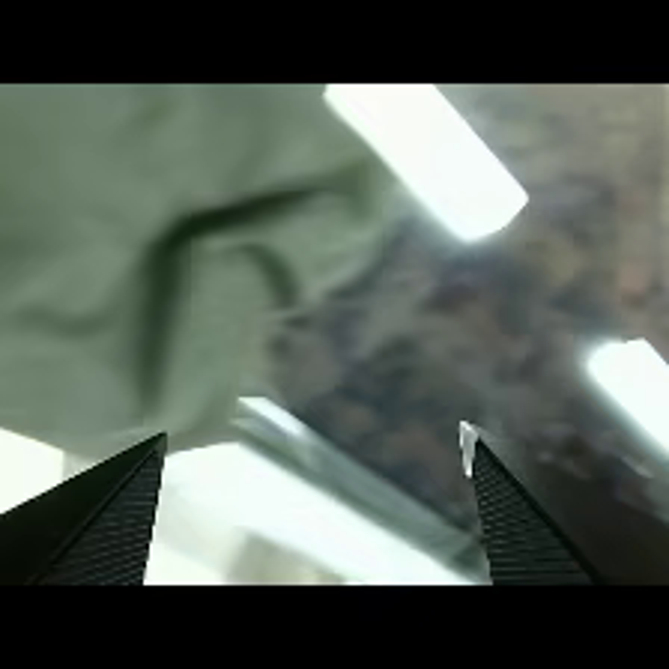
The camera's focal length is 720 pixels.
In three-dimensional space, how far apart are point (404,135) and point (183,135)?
12.1cm or so.
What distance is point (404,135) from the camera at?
Somewhere near 39.5cm.
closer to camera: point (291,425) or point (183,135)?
Point (183,135), it seems.
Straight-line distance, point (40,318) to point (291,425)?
About 16.0cm apart.
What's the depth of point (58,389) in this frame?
It's 39.8cm away.
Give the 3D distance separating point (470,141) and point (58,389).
The distance is about 27.0cm.
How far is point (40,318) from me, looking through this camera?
Roughly 37.9cm.
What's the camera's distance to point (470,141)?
It's roughly 40.7cm from the lens.
